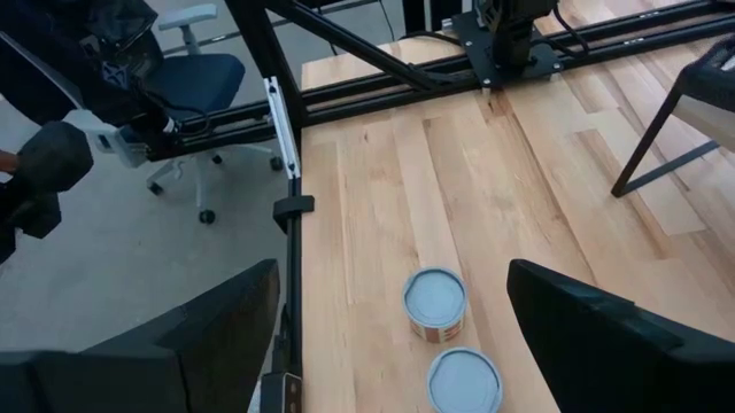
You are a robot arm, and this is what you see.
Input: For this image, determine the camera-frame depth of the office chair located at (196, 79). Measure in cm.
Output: 154.3
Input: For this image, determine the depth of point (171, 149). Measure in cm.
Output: 65.5
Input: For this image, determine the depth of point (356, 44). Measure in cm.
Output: 53.7
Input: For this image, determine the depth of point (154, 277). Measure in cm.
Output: 157.5
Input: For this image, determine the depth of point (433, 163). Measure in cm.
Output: 53.6
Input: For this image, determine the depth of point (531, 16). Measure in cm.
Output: 51.5
